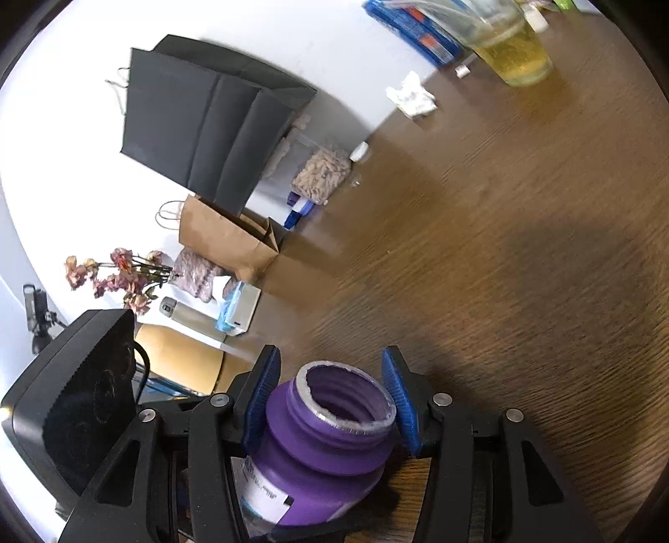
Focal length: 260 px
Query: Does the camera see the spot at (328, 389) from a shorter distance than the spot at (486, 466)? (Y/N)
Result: N
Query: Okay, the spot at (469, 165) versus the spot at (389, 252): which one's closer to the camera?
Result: the spot at (469, 165)
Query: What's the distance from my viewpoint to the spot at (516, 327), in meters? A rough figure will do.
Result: 0.09 meters
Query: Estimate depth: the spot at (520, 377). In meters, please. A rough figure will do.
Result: 0.08 meters
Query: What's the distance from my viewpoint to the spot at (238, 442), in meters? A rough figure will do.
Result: 0.06 meters
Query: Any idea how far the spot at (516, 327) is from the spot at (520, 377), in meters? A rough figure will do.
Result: 0.02 meters
